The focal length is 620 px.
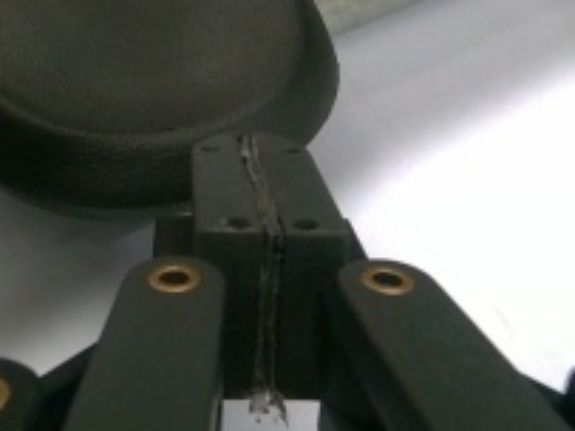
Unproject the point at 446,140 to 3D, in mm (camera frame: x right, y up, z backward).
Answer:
(41, 20, -169)

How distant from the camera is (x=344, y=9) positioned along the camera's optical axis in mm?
180

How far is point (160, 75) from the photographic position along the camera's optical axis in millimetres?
117

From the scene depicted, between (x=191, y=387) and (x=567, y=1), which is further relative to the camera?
(x=567, y=1)

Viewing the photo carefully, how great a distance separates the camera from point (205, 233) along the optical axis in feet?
0.260

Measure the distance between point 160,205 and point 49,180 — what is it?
1.9 cm

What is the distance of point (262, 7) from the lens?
0.449 ft

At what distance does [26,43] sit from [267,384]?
0.078 metres

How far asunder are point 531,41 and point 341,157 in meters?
0.082

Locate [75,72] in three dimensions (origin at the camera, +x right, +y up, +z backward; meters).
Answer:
(-0.040, 0.027, -0.111)

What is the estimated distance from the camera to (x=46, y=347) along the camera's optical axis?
11.8cm

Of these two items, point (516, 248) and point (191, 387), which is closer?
point (191, 387)

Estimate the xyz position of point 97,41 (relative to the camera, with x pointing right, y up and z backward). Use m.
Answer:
(-0.038, 0.035, -0.119)

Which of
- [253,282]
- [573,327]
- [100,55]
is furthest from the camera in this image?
[573,327]

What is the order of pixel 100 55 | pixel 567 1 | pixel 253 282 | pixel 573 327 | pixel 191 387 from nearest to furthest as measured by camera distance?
pixel 191 387 → pixel 253 282 → pixel 100 55 → pixel 573 327 → pixel 567 1

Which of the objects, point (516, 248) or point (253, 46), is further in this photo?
point (516, 248)

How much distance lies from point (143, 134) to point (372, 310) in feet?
0.174

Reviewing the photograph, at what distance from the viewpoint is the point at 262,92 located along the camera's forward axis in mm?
119

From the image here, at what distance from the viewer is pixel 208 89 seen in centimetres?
11.7

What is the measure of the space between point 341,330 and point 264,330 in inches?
0.50

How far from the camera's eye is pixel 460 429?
0.184ft

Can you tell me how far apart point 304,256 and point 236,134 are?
0.037m

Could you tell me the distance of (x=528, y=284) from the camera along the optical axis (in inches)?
5.88
